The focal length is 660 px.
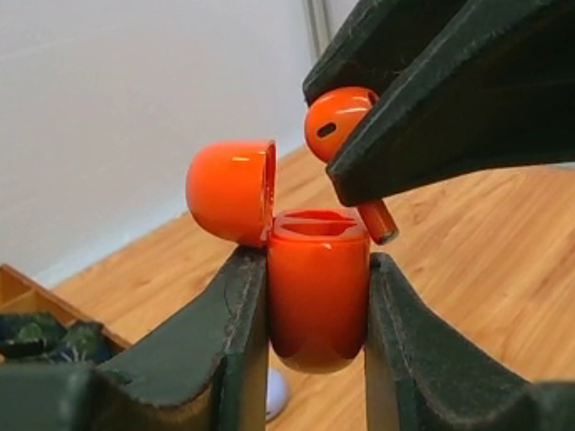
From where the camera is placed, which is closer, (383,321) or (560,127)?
(383,321)

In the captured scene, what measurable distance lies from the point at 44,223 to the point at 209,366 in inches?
27.32

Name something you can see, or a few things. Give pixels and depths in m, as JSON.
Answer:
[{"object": "orange earbud", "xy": [340, 122], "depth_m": 0.124}, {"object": "orange charging case", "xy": [320, 293], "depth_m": 0.120}]

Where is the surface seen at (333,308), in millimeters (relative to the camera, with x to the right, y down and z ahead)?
(9, 17, 121)

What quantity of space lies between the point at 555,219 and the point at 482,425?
657 mm

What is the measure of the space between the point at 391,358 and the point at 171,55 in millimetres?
773

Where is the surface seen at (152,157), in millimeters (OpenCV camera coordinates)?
(-166, -72, 818)

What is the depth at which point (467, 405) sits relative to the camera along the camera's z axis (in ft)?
0.211

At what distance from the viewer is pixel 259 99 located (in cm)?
94.4

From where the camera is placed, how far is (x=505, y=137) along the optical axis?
121 millimetres

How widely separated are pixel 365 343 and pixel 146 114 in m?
0.712

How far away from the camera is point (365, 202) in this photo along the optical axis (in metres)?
0.127

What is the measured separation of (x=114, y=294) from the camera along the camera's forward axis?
0.672m

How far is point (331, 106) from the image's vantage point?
125 mm

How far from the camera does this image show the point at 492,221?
0.667 metres

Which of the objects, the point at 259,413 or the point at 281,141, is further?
the point at 281,141

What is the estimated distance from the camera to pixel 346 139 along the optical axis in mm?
121

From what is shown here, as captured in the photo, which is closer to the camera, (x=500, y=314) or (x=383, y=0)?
(x=383, y=0)
